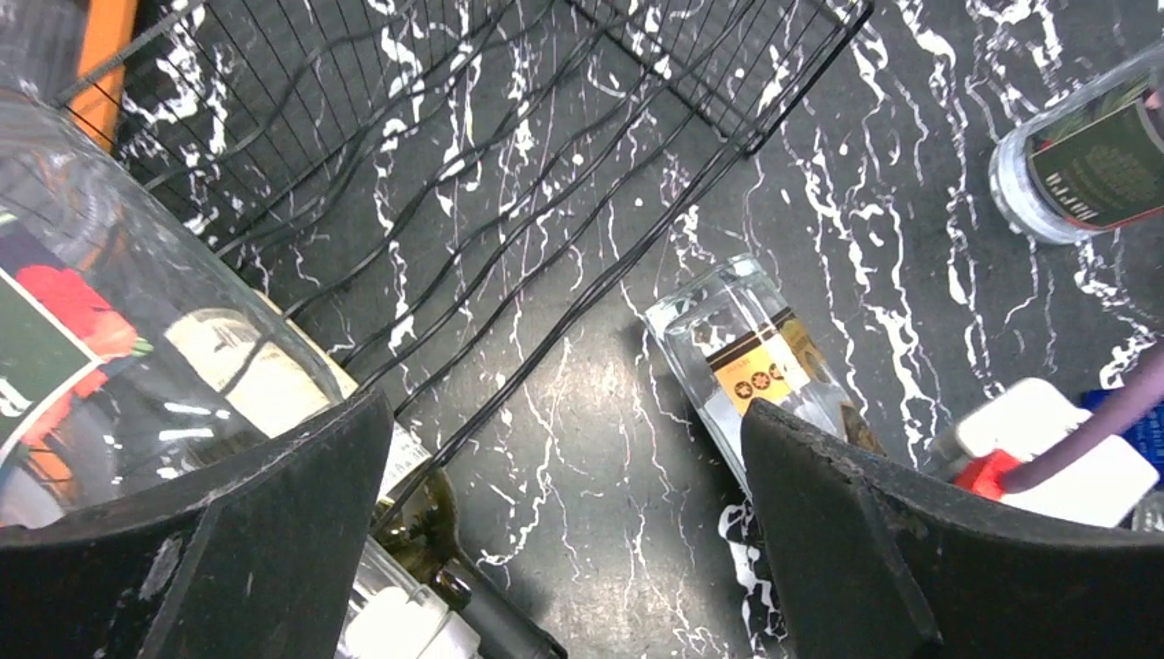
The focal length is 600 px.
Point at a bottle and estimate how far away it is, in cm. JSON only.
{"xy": [729, 332], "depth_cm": 30.8}
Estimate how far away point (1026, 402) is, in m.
0.197
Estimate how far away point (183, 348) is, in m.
0.163
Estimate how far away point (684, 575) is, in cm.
34.9
